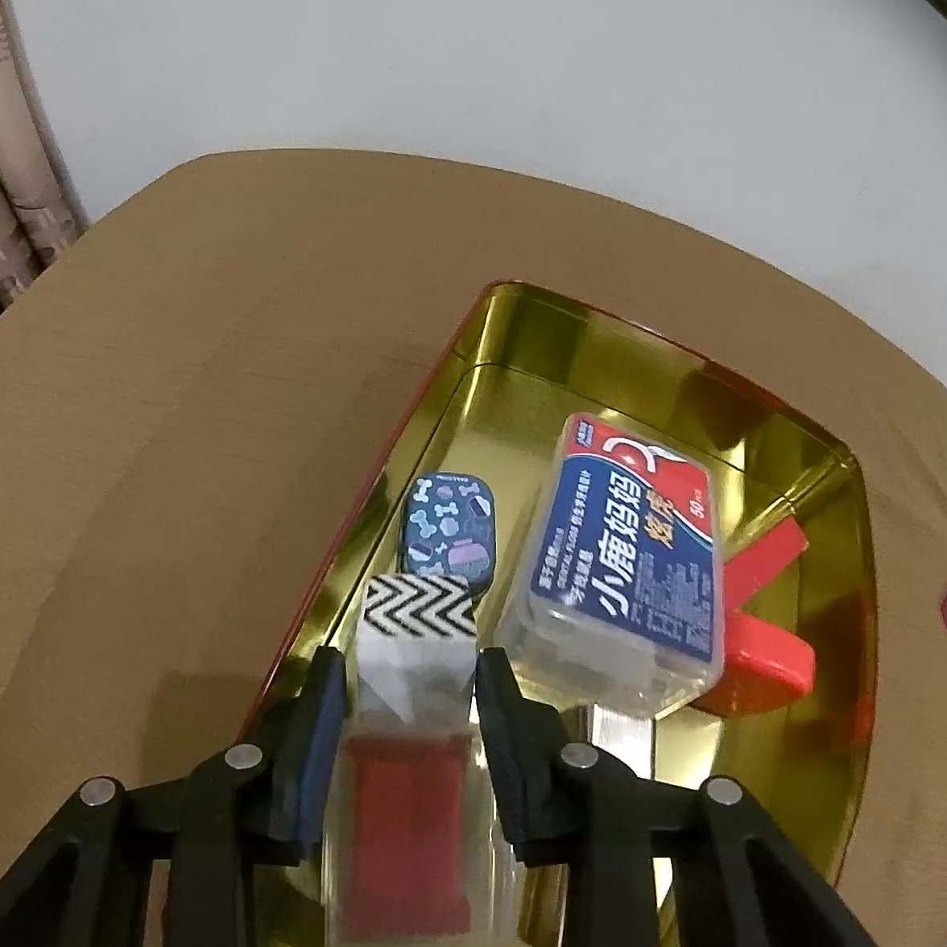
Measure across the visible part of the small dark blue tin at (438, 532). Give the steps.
Real span ≈ 3.0 cm
Edges: (400, 528), (495, 539)
Apparent span = √((495 - 400)² + (539 - 528)²) = 96 px
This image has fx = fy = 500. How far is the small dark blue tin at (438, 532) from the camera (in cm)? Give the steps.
Depth = focal length · real span / apparent span = 500 · 3.0 / 96 = 15.6 cm
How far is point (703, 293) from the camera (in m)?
0.28
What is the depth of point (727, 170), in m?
0.27
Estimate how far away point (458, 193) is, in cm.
32.8
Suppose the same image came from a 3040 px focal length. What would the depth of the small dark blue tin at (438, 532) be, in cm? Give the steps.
Depth = focal length · real span / apparent span = 3040 · 3.0 / 96 = 95.0 cm
